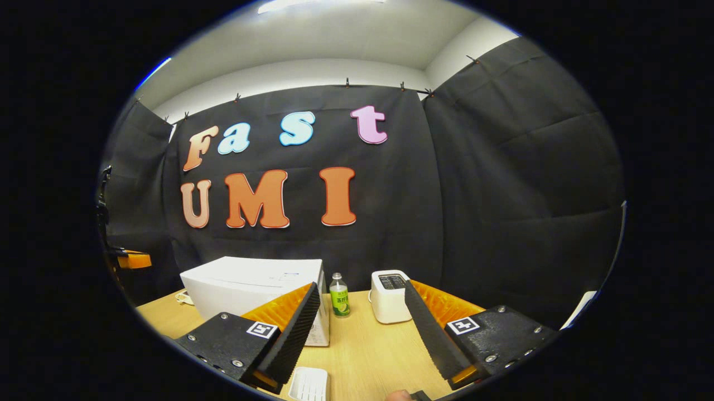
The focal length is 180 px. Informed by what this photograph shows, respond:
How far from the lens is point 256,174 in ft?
2.606

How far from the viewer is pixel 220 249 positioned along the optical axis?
736mm

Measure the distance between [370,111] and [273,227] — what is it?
90.4 cm

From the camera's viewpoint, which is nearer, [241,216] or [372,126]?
[241,216]

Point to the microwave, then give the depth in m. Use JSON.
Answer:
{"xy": [251, 287], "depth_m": 0.319}

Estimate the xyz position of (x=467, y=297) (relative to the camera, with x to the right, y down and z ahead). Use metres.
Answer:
(0.546, 0.528, 0.660)

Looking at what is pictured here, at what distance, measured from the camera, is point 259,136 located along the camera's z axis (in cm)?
80.4

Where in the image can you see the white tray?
(309, 384)

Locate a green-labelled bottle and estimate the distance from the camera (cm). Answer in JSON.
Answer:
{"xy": [338, 295], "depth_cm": 53.3}

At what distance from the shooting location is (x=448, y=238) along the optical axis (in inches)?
34.22

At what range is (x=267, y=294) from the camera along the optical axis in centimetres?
30.4

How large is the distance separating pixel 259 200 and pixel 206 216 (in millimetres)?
367

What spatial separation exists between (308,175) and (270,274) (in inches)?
22.22

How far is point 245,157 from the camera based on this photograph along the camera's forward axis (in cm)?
78.4

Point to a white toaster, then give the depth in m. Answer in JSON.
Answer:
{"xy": [390, 296], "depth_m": 0.457}

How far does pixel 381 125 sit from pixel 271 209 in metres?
0.783

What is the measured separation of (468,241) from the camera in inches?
28.94

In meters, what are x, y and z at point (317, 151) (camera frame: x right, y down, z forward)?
(-0.206, -0.304, 0.849)

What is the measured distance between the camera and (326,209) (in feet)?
2.731

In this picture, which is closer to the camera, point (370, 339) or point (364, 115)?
point (370, 339)

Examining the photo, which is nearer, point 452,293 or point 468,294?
point 468,294
